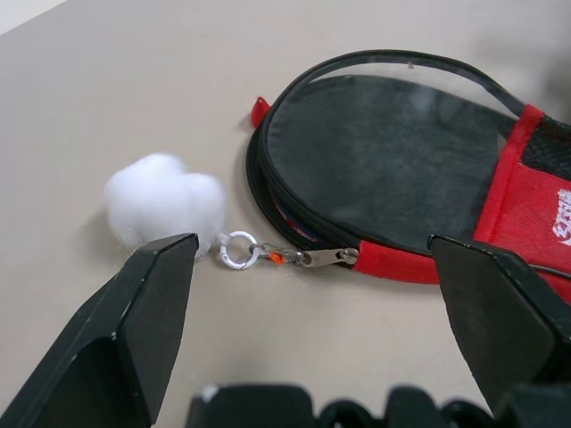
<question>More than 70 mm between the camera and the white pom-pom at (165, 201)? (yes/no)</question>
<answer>yes</answer>
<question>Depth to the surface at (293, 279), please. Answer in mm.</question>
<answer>172 mm</answer>
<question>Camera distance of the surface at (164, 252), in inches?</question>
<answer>3.1 in</answer>
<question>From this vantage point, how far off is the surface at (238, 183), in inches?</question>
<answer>8.1 in</answer>
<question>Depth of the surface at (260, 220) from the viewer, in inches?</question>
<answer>7.5 in</answer>
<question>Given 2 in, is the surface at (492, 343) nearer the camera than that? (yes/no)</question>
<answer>no</answer>
